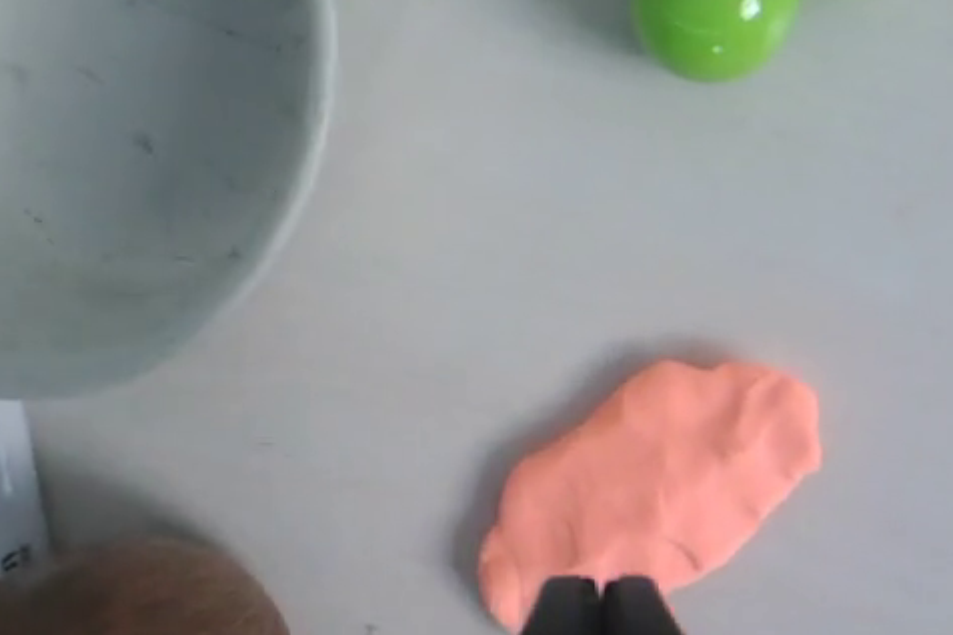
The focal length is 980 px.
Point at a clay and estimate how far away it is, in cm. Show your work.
Location: (655, 489)
Edge pixels: (489, 609), (799, 378)
Size in pixels = √((799 - 489)² + (609 - 378)²) = 387 px
Actual size ≈ 8.6 cm
Distance from the camera = focal length × actual size / size in pixels = 980 × 8.6 / 387 = 21.8 cm
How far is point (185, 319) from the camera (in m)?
0.180
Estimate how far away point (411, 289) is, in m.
0.225
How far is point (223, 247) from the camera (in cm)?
22.0
